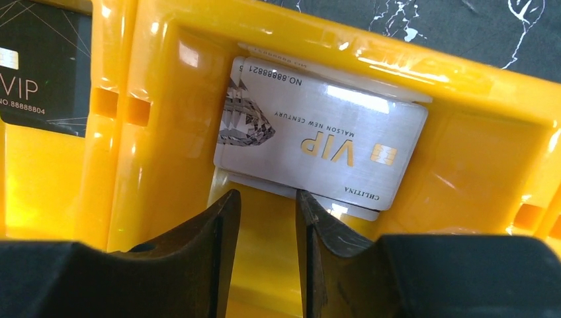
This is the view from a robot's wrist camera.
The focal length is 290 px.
Quick one: depth of pixel (x=27, y=172) in cm? A rough figure will do. Leave out the unit. 17
Quick one: depth of pixel (x=202, y=125) in cm? A rough figure will do. Leave out the unit. 12
Quick one: depth of pixel (x=327, y=96) in cm? A rough figure will do. Leave out the unit. 13
Quick one: depth of pixel (x=31, y=67) in cm? A rough figure will do. Leave out the unit. 14
Quick one: depth of pixel (x=499, y=145) in cm? A rough figure will do. Leave out the unit. 9
